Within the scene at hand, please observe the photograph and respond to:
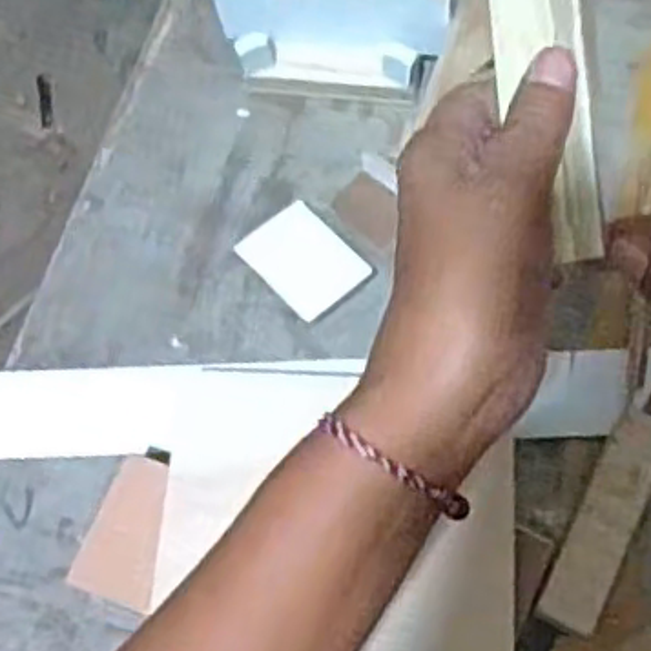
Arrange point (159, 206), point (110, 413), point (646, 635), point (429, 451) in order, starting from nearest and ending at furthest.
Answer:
point (429, 451), point (646, 635), point (110, 413), point (159, 206)

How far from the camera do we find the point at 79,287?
0.587 metres

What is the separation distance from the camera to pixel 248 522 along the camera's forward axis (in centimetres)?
29.1

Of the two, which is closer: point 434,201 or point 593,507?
point 434,201

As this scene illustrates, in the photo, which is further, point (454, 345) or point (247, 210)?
point (247, 210)

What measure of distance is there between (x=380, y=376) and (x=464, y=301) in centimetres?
3.1

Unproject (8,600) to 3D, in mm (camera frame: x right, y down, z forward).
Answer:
(-154, 134, 520)

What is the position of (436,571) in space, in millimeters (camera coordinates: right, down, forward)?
(50, 109, 466)

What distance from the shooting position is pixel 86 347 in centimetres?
58.0

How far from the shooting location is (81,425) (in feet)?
1.806

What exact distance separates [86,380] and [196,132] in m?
0.167

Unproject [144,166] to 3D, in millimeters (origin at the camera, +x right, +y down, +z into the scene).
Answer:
(-107, -94, 615)

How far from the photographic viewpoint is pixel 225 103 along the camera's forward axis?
62.9 cm

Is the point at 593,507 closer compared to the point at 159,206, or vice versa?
the point at 593,507

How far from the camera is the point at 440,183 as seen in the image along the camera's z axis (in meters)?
0.293

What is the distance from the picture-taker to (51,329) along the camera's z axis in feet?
1.920

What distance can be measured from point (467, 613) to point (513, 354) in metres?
0.209

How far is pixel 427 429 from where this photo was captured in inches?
10.93

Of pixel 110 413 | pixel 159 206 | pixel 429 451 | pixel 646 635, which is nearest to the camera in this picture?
pixel 429 451

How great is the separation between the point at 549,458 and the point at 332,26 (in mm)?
274

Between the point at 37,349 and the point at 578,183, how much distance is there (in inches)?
14.46

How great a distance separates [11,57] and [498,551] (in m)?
1.572

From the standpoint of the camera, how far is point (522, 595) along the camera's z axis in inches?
19.29
